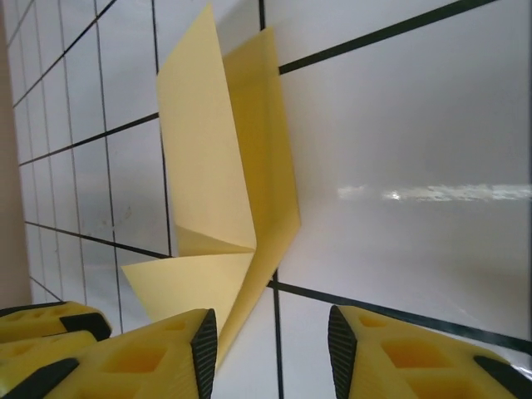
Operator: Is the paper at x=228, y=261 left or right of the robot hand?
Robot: left
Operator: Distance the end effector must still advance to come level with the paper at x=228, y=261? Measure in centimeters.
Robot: 4.9
